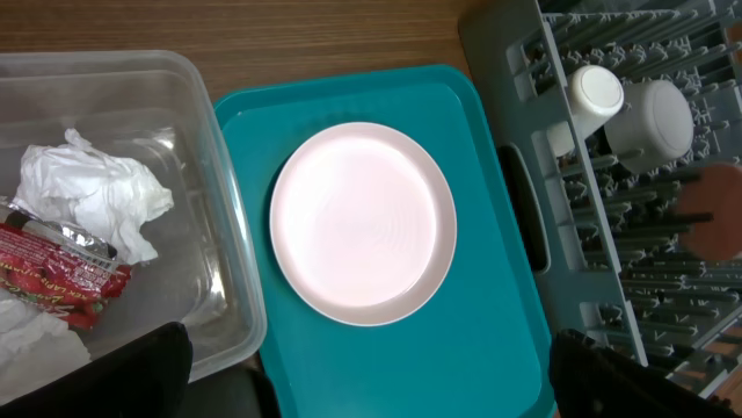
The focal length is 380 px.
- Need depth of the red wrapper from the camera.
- approximately 231 mm
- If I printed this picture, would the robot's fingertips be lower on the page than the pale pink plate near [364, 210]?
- yes
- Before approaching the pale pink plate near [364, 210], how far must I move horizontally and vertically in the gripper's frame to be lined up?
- 7 mm to the left, then 87 mm down
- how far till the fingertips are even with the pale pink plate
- approximately 255 mm
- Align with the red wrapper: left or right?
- left
